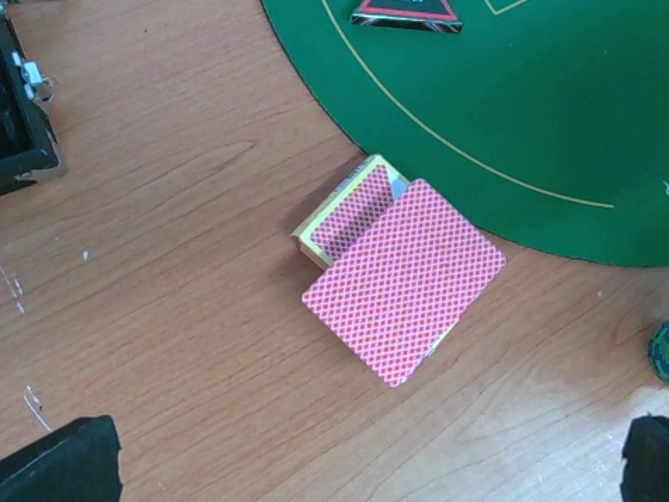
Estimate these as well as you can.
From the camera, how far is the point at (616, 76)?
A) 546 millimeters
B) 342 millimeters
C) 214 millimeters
B

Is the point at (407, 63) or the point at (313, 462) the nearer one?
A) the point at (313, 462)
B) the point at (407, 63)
A

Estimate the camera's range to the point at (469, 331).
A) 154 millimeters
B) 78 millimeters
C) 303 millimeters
C

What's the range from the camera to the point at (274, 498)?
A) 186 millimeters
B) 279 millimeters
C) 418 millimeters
B

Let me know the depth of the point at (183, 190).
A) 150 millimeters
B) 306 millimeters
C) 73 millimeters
B

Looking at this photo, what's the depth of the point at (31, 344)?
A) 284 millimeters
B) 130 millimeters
A

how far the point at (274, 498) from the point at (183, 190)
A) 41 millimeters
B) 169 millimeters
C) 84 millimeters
B

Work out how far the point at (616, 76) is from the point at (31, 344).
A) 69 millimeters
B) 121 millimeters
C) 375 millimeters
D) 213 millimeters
C

